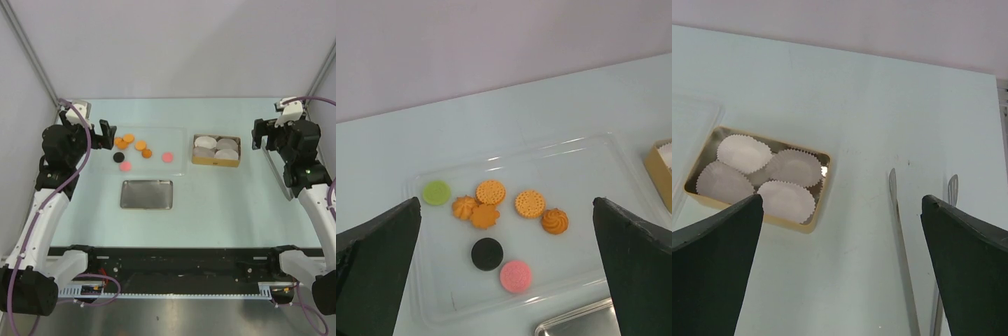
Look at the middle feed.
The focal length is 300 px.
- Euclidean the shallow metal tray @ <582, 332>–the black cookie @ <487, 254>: 16 cm
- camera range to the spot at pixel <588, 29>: 57 cm
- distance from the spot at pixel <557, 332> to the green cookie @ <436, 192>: 27 cm
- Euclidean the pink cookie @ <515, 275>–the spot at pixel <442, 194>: 18 cm
